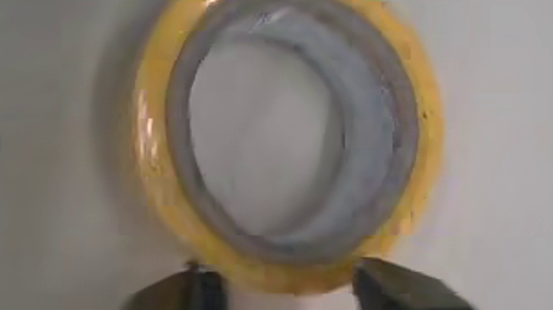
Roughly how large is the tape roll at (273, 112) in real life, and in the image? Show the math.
Real span ≈ 5.0 cm
Opposite edges: (168, 7), (396, 235)
Apparent span = sqrt((396 - 168)^2 + (235 - 7)^2) = 322 px
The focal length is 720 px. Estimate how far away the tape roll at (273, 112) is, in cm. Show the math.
Depth = focal length * real span / apparent span = 720 * 5.0 / 322 = 11.2 cm
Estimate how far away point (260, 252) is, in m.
0.11
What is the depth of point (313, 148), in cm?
12.2
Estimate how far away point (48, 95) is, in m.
0.11
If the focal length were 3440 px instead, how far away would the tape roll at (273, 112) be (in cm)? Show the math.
Depth = focal length * real span / apparent span = 3440 * 5.0 / 322 = 53.4 cm
